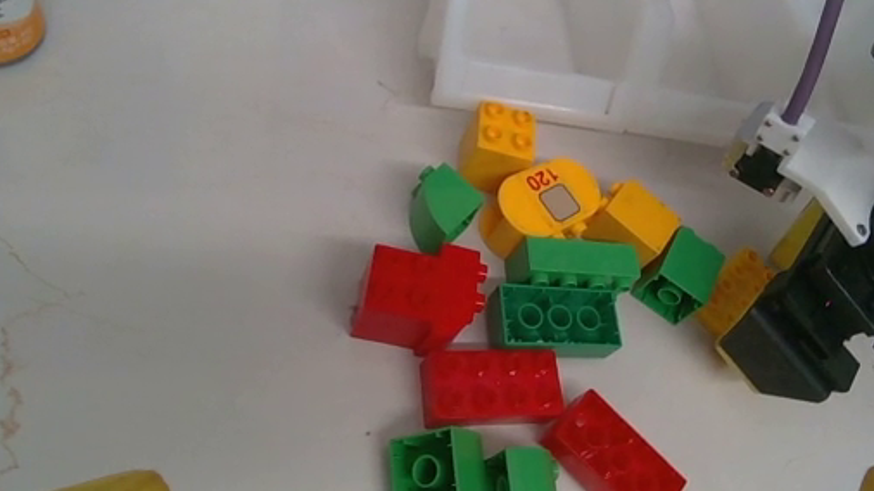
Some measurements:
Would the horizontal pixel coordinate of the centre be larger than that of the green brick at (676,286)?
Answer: No.
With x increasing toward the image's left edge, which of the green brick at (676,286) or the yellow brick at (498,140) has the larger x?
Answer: The yellow brick.
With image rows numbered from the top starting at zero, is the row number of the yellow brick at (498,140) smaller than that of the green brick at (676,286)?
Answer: Yes.
